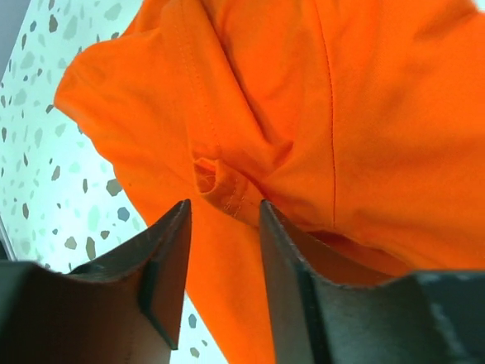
Determine if the end effector, advanced 0.038 m along its pointing direction, would still be short of the orange cloth at x=318, y=91.
1) Yes 2) No
Answer: 1
The gripper must shift which way to line up with the orange cloth at x=318, y=91, left or right?
1) left 2) right
Answer: 2
